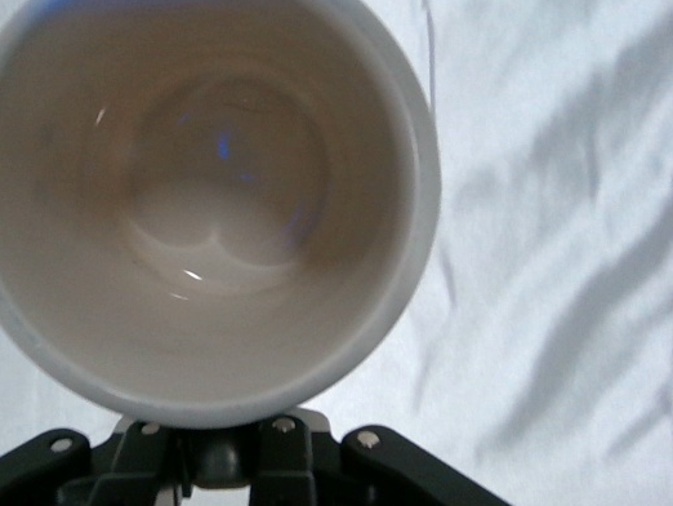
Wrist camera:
Input: Does the white mug have a width above 4 cm?
Output: Yes.
Input: On the image's horizontal axis, does the white mug fall left or right of the cloth at 525,362?
Output: Left.
Input: From the cloth at 525,362, is the white mug down or up in the frame?
Output: Up.
